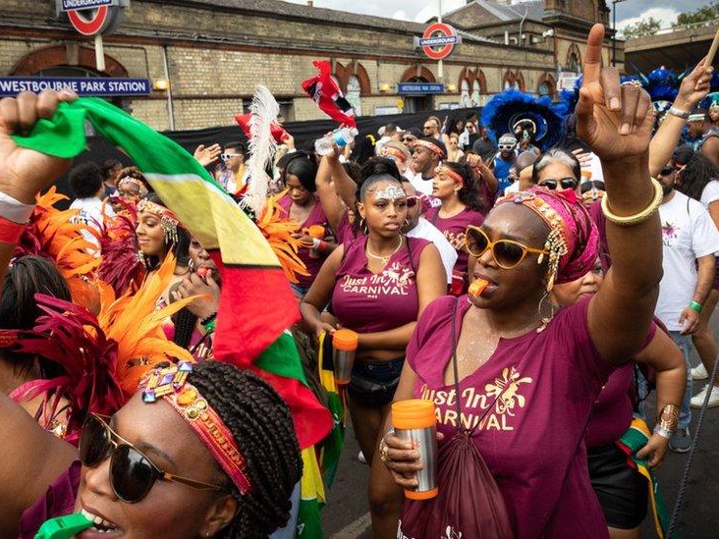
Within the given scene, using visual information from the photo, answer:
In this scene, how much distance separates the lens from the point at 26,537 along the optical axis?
4.60 feet

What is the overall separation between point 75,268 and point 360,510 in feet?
7.98

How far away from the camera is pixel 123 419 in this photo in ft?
4.75

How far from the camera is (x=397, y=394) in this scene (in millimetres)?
2447

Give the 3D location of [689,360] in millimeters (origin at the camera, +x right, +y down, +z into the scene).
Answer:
(2624, 730, 5161)

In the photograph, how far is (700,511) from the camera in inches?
157

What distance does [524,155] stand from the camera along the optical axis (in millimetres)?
5848

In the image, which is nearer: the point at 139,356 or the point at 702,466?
the point at 139,356

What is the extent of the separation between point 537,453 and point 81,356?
4.68 feet

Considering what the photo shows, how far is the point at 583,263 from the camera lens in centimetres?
225

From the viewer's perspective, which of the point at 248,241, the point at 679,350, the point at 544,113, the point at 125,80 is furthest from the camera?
the point at 125,80

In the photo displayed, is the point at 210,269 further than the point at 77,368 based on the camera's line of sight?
Yes

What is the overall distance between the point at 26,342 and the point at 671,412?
2613mm

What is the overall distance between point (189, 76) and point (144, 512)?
17.2m

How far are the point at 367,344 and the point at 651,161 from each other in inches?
80.7

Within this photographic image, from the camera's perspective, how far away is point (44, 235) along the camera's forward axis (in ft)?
9.82

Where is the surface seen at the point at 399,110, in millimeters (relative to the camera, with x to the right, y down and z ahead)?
(1603, -6499, 25561)

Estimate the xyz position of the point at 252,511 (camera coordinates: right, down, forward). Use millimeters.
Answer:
(-260, 588, 1499)

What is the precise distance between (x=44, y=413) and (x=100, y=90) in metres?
12.4

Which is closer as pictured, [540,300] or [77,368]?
[77,368]

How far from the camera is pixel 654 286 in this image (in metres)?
1.75

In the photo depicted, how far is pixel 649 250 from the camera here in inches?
64.7

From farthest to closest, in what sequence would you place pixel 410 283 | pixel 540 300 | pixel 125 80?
pixel 125 80, pixel 410 283, pixel 540 300
